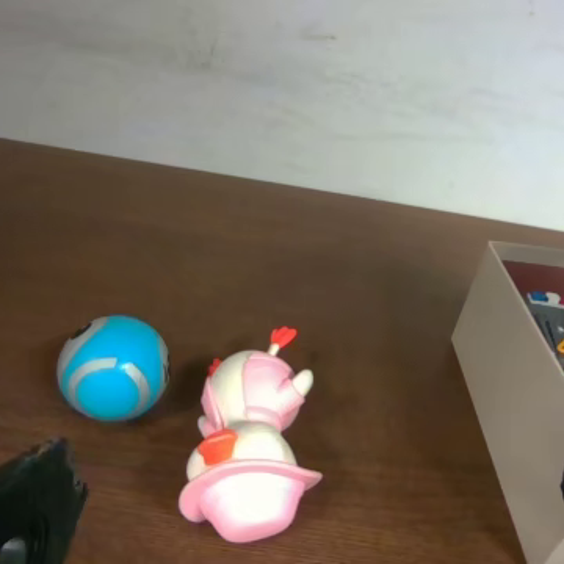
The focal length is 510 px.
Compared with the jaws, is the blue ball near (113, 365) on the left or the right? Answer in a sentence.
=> To bring the tool in line with the blue ball near (113, 365), nudge it left.
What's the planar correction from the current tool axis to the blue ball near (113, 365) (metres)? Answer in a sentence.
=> It's 0.111 metres to the left and 0.082 metres down in the gripper's frame.
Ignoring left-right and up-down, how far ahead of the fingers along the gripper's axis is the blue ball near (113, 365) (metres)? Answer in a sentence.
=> The along-axis distance from the fingertips to the blue ball near (113, 365) works out to 0.147 metres.
